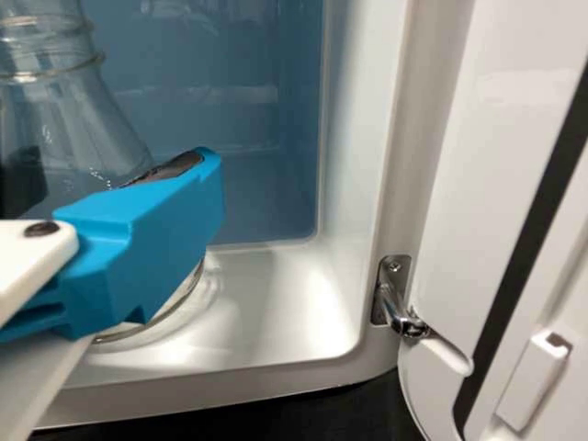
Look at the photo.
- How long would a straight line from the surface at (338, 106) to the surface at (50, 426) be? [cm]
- 18.5 centimetres
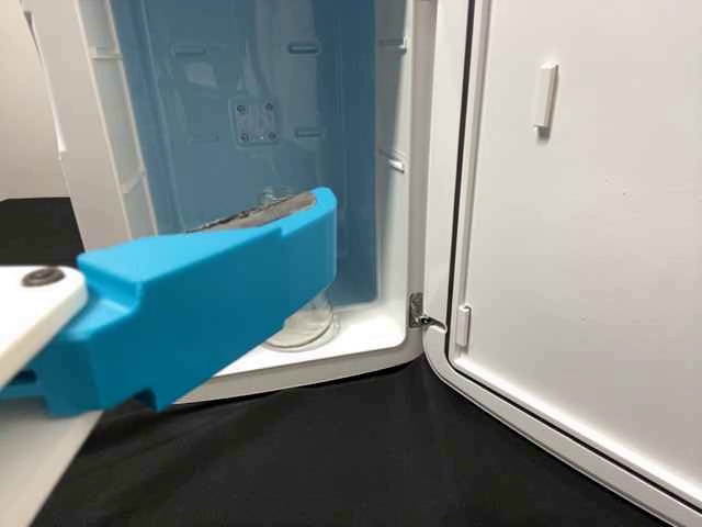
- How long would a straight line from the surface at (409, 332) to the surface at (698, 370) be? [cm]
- 21.8 centimetres
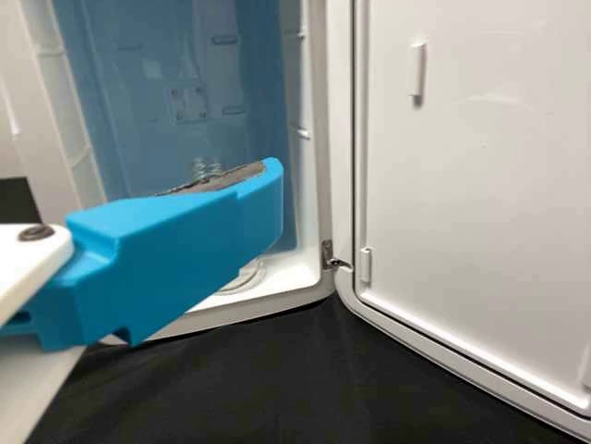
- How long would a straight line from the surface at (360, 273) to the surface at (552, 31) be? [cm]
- 23.8 centimetres
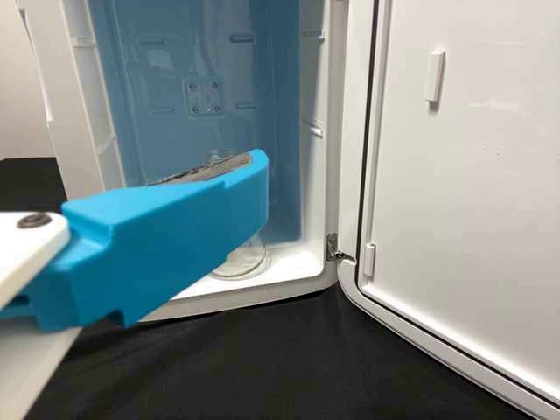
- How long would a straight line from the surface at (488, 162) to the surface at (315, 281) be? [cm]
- 22.9 centimetres
